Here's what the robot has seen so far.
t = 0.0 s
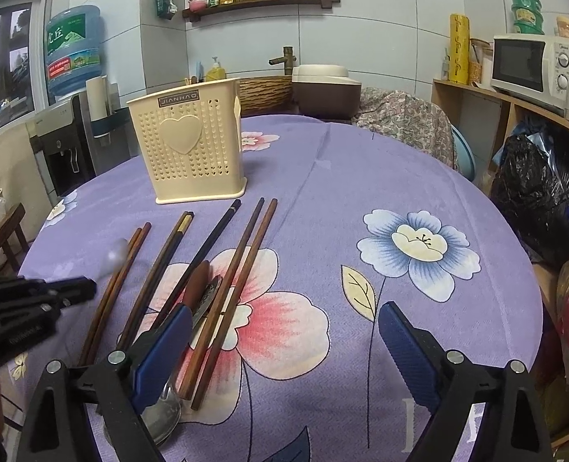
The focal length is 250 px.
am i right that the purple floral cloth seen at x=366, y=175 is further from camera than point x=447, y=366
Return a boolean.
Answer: true
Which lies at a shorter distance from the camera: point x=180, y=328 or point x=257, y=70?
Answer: point x=180, y=328
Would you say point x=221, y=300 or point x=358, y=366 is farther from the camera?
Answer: point x=221, y=300
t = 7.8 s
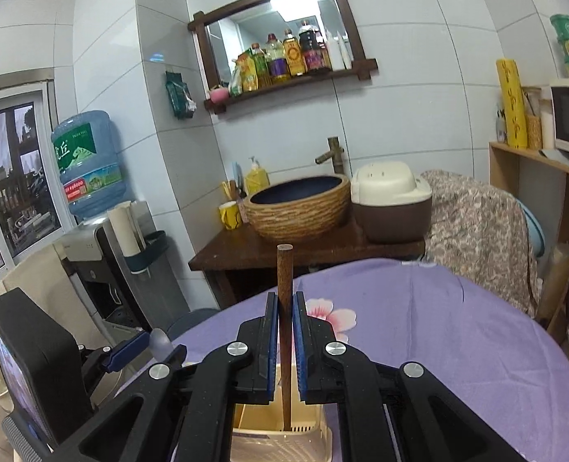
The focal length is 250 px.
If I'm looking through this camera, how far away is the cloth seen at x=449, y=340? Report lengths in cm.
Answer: 31.3 cm
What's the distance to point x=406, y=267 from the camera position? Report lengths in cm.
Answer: 51.2 cm
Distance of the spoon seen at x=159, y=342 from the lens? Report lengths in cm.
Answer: 19.8 cm
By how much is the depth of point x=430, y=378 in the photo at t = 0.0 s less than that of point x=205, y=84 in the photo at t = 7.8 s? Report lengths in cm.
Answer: 96.1 cm
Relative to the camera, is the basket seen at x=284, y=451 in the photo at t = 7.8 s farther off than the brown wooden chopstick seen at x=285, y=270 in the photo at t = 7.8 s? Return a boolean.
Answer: true
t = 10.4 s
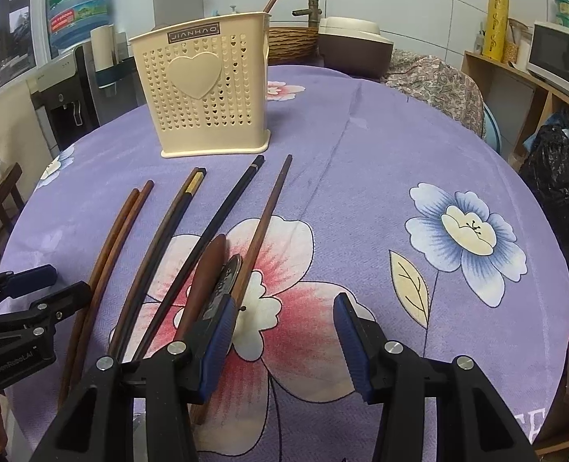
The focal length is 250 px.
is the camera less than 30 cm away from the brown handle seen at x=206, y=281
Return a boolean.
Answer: true
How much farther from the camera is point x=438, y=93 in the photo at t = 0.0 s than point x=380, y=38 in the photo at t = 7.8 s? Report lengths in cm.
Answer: 20.8 cm
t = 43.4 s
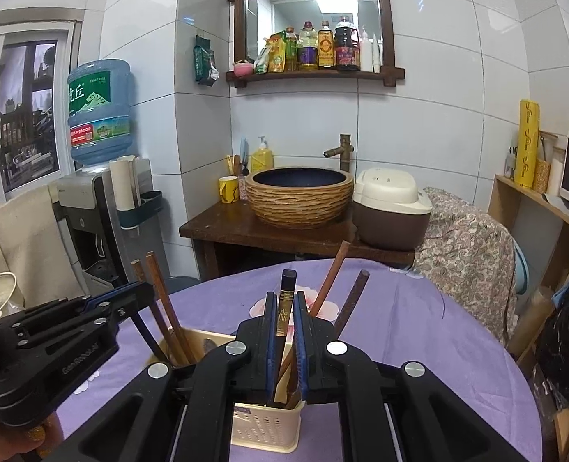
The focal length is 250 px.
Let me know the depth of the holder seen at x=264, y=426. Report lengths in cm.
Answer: 17.5 cm
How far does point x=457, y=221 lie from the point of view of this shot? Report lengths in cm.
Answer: 62.3 cm
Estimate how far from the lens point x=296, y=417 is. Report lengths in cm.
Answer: 16.2 cm
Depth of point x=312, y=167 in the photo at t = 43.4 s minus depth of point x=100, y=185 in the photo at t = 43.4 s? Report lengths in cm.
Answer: 37.1 cm
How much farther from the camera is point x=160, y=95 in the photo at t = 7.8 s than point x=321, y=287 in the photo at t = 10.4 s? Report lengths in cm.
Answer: 61.0 cm
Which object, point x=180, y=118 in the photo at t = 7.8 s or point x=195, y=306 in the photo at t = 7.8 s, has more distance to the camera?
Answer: point x=195, y=306 in the photo at t = 7.8 s
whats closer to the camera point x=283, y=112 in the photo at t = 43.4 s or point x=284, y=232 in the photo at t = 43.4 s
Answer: point x=284, y=232 in the photo at t = 43.4 s
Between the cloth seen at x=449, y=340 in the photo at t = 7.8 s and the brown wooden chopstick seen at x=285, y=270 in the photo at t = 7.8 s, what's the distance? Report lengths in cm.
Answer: 36.3 cm
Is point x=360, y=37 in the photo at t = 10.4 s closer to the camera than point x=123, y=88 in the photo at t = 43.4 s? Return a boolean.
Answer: true
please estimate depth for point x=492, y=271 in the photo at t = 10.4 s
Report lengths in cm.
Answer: 15.6 cm
